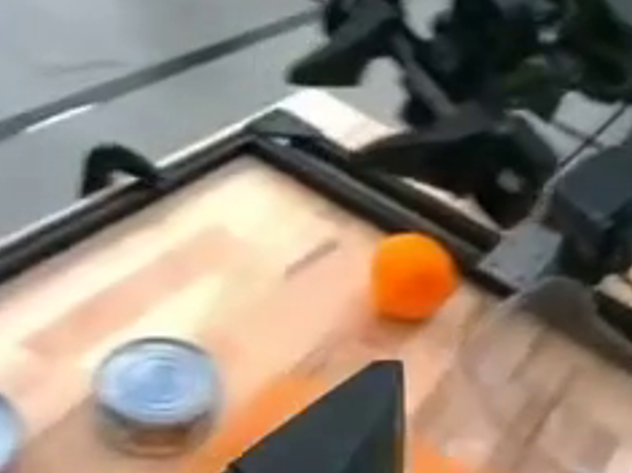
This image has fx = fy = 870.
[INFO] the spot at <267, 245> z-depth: 32.8 in
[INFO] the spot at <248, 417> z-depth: 24.1 in
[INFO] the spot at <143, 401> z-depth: 24.4 in
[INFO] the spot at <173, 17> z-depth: 117.9 in
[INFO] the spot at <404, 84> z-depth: 20.7 in
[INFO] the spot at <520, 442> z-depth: 27.4 in
